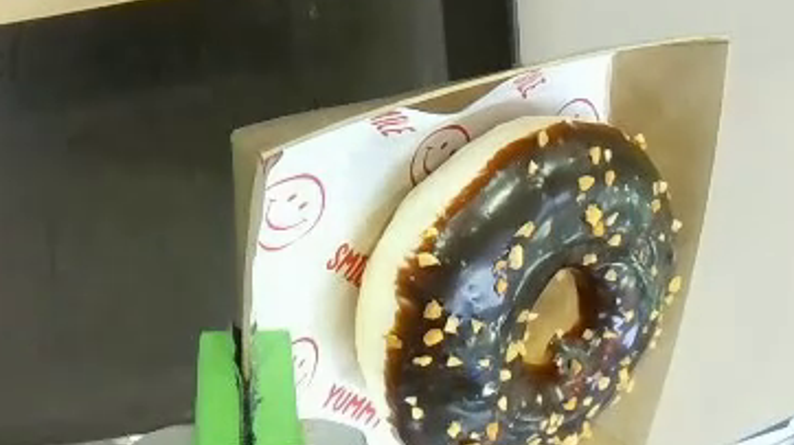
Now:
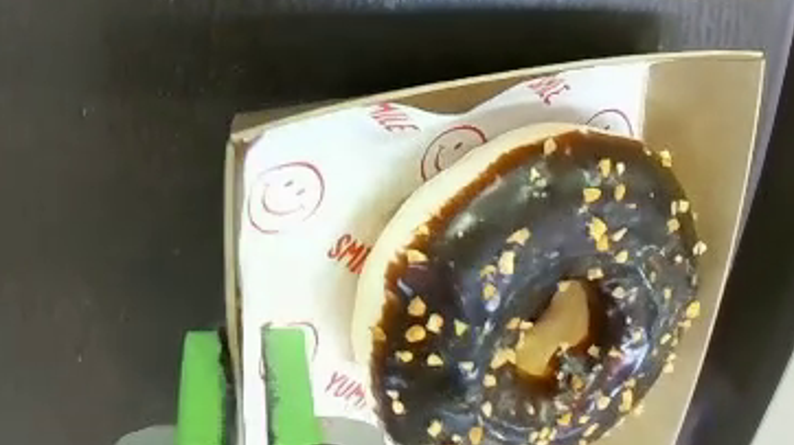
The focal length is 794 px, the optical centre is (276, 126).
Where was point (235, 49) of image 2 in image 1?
[3, 85]
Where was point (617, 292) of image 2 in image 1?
moved
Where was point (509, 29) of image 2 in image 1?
[185, 28]
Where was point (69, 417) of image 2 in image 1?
out of view
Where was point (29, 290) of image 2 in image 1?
out of view
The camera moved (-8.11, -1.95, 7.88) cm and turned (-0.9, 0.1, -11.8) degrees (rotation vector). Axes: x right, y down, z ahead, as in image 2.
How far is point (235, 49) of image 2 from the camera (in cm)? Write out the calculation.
Match in image 1: (3, 85)
Lens distortion: too large to triangulate
Depth by eye ≈ 18.9 cm
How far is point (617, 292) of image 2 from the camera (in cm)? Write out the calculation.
Match in image 1: it moved, so can't triangulate
Depth by eye ≈ 17.2 cm
